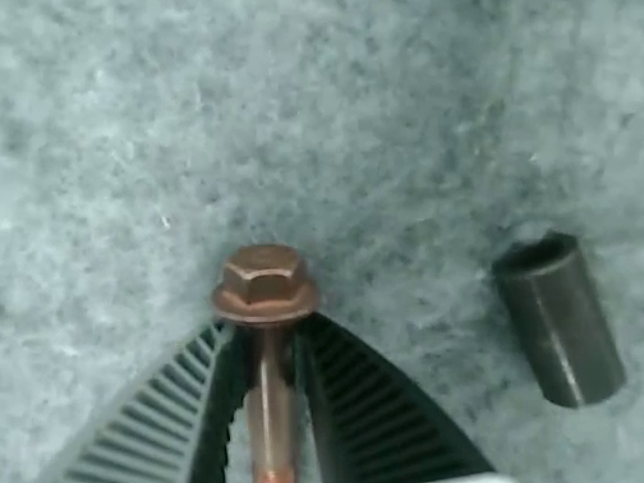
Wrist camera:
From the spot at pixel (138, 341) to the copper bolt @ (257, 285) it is four centimetres.
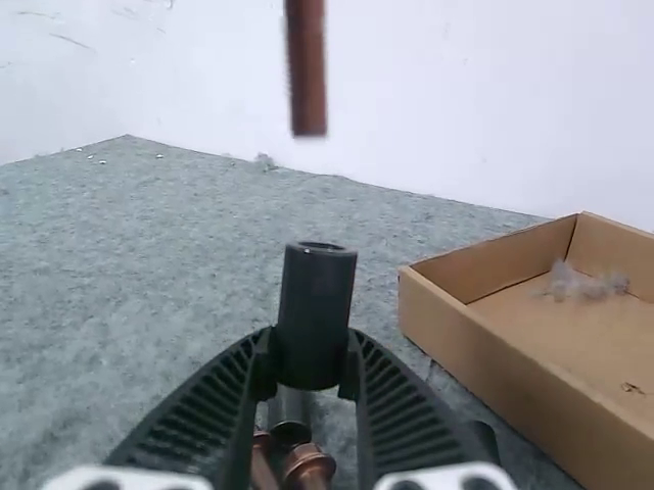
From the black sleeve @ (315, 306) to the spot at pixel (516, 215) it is thirty-eight centimetres.
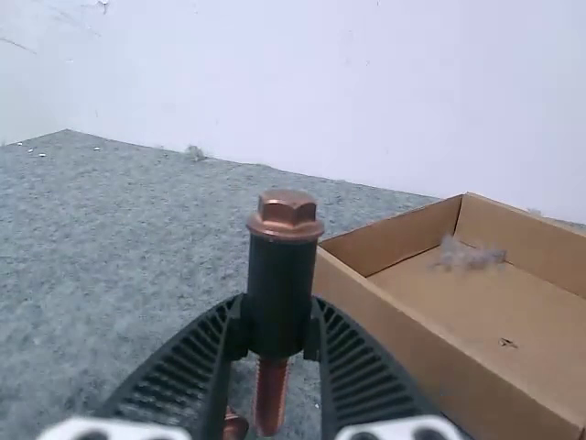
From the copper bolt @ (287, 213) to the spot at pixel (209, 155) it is fifty-one centimetres.
